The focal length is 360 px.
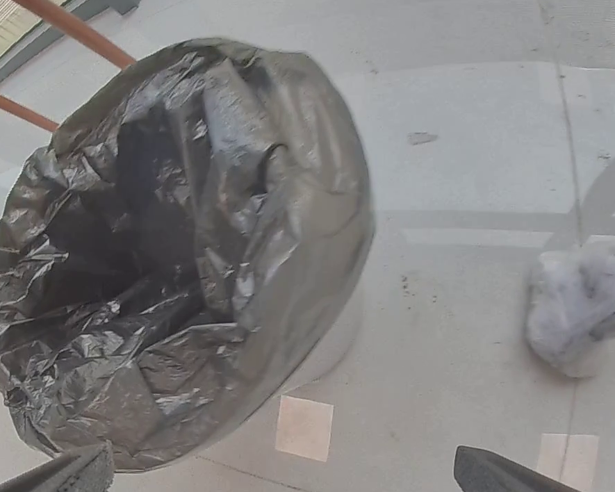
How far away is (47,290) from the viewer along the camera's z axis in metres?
0.206

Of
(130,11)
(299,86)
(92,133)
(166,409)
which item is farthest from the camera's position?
(130,11)

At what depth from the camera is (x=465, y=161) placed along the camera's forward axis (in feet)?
1.142

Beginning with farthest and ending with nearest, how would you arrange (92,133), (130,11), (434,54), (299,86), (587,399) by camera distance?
(130,11) → (434,54) → (587,399) → (92,133) → (299,86)

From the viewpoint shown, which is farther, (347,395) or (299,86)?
(347,395)

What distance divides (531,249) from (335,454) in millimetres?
276

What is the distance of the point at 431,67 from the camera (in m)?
0.384

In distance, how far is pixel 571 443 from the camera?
25.1cm

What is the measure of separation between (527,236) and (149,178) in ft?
1.053

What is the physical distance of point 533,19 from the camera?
1.139 ft

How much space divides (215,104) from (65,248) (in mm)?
151

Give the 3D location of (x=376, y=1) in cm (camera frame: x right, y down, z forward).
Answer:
(9.6, -33.2, 43.6)

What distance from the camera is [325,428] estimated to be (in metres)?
0.338

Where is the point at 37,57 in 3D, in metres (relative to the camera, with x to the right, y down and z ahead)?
(-0.853, -0.627, 0.907)

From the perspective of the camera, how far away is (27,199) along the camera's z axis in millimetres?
207

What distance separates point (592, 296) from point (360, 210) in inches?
8.42

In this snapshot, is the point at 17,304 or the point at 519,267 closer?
the point at 17,304

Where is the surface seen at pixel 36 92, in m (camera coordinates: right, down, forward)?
(-0.759, -0.454, 0.824)

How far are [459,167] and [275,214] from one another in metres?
0.281

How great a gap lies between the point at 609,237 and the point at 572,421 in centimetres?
17.1

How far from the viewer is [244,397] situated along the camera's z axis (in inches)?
5.22

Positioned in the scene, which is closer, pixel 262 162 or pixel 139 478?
pixel 262 162

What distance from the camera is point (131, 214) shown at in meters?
0.221
